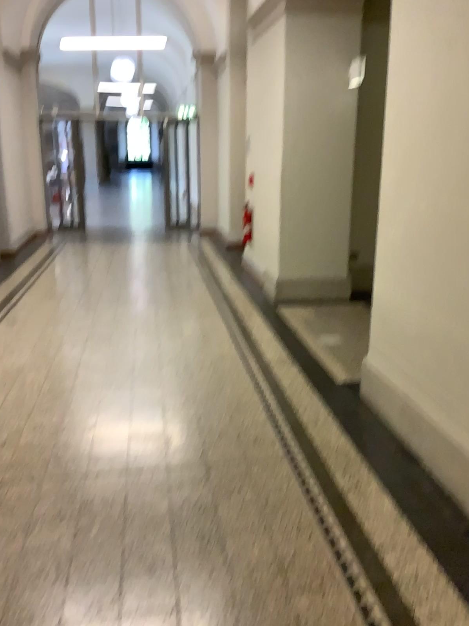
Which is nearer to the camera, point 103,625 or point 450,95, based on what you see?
point 103,625

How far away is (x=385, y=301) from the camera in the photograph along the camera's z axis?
371 cm

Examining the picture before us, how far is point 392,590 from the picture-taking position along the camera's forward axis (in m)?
2.28

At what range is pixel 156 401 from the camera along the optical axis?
4022 millimetres

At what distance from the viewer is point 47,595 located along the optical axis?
89.3 inches

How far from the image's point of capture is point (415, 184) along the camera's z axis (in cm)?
324

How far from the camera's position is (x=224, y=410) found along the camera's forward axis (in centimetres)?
388

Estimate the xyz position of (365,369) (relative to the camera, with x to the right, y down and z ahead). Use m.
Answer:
(0.85, 0.37, 4.07)

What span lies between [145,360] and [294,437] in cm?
164

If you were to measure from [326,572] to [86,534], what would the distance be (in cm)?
101

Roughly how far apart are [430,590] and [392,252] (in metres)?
1.91

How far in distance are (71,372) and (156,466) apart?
1.60 meters

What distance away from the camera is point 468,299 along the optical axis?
108 inches

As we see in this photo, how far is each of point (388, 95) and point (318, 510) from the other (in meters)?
2.27

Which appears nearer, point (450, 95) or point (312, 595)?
point (312, 595)

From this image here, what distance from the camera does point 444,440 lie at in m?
2.94

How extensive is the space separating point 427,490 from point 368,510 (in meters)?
0.37

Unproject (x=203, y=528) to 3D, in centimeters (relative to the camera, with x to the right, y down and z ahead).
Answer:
(-13, 92, 268)

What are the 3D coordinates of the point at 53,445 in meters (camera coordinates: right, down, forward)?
(-0.98, 0.72, 3.43)

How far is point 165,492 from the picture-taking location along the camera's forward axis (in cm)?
295
